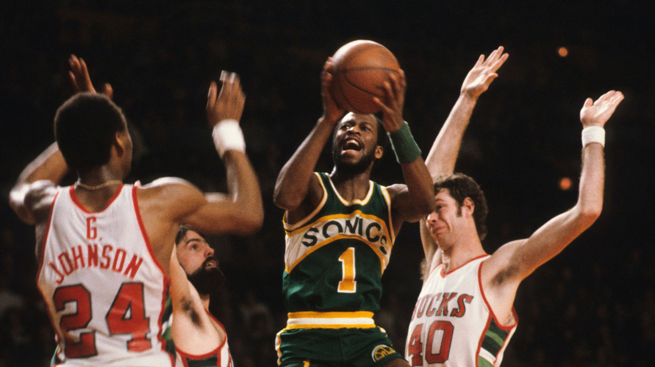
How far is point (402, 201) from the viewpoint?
25.6 feet

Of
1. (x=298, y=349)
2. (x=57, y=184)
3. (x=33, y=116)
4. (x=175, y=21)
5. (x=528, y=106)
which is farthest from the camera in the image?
(x=528, y=106)

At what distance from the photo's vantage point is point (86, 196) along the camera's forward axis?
5.28 meters

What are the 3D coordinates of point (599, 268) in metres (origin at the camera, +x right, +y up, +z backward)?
(4.05, -1.26, -20.59)

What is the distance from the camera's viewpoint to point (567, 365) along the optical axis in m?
18.0

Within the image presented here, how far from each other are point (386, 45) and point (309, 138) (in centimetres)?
1835

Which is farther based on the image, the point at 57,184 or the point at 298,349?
the point at 298,349

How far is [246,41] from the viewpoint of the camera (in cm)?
2214

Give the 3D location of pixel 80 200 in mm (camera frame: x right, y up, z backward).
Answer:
(-941, -64, -5266)

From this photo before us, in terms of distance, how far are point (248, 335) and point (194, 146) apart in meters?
3.38

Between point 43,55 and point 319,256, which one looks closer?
point 319,256

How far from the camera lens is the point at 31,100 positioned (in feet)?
55.0

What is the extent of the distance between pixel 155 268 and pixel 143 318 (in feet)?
0.62

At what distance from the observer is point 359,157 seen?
8000 millimetres

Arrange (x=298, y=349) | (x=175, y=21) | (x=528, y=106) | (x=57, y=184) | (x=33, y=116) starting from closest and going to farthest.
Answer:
(x=57, y=184)
(x=298, y=349)
(x=33, y=116)
(x=175, y=21)
(x=528, y=106)

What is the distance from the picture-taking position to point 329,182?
7.95 metres

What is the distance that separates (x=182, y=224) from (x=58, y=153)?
29.0 inches

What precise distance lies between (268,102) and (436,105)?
4092 millimetres

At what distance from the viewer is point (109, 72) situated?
18500 mm

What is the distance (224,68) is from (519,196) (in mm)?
5162

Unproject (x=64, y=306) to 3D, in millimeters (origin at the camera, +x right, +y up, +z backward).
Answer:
(-974, -456, -5109)

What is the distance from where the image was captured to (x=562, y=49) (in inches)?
1074

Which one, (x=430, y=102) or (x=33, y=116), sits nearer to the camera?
(x=33, y=116)
